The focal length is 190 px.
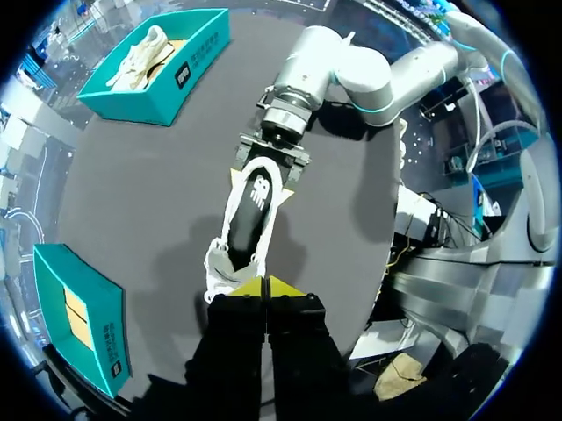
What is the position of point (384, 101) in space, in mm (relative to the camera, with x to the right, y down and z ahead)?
(195, -194, 247)

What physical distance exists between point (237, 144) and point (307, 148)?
15.6cm

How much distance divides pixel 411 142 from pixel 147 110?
199.8 cm

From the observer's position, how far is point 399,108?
0.279 meters

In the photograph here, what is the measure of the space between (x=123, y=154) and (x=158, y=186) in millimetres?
153

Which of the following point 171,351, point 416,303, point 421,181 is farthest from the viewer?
point 421,181

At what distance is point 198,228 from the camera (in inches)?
13.80

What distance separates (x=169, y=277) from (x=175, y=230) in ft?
0.343

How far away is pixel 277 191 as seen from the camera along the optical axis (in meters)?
0.285

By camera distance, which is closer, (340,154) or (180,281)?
(180,281)

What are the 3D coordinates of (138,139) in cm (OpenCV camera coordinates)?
(-33.7, -17.3, 34.4)

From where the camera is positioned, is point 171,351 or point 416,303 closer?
point 171,351

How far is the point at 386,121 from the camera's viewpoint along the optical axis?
1.015ft

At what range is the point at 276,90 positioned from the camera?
282 millimetres

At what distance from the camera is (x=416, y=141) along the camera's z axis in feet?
4.560

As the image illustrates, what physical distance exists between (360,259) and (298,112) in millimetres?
341

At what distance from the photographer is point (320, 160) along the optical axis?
0.400 m

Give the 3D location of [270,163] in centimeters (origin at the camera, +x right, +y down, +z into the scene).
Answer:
(-0.7, -6.5, 25.7)

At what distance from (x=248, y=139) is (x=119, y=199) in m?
0.334

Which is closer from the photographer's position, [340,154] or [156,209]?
[156,209]

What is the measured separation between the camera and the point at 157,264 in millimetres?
329

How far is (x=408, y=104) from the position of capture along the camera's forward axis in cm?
27.4

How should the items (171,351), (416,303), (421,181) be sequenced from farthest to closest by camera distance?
1. (421,181)
2. (416,303)
3. (171,351)
